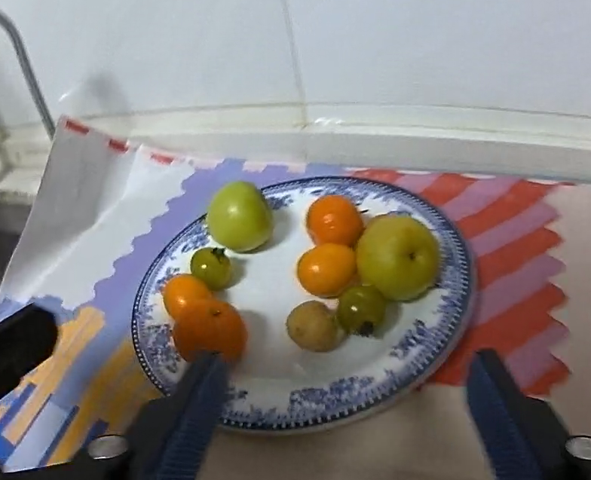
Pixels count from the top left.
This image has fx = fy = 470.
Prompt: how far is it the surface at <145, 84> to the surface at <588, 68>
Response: About 39.8 centimetres.

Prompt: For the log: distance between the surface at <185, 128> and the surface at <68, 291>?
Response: About 19.3 centimetres.

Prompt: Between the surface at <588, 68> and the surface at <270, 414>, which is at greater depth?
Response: That would be the surface at <588, 68>.

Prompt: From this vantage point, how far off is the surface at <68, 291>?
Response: 34.5 centimetres.

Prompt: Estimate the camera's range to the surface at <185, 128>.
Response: Close to 43.9 centimetres.

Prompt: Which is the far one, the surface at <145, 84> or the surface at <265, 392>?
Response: The surface at <145, 84> is further away.

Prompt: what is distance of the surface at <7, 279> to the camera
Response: I'd estimate 38.2 centimetres.

